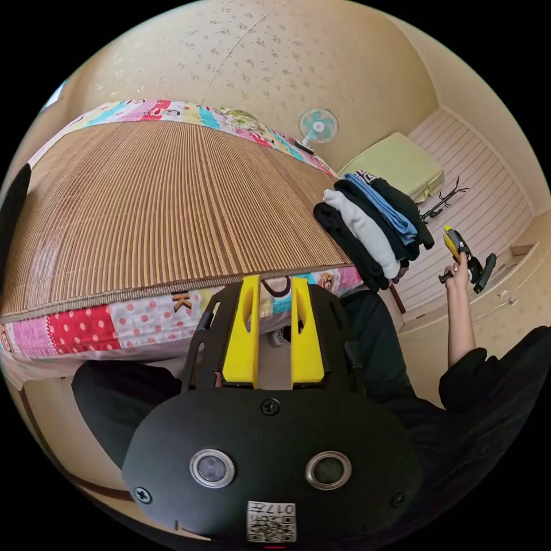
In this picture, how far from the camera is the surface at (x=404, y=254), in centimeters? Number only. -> 39.8
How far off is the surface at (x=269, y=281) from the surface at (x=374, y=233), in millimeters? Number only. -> 357
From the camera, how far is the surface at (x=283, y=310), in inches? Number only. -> 11.1
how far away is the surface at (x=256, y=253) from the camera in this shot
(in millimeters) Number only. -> 272
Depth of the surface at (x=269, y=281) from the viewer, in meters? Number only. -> 0.261
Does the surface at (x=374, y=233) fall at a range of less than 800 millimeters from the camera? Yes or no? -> yes
